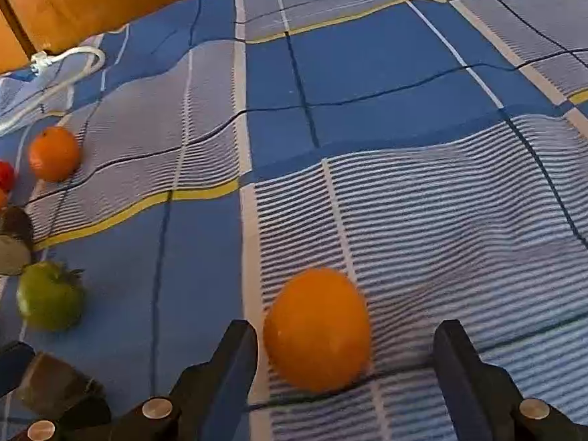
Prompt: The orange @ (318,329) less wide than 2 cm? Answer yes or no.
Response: No

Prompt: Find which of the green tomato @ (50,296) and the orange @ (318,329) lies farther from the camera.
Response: green tomato

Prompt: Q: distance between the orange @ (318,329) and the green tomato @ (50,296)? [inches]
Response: 4.7

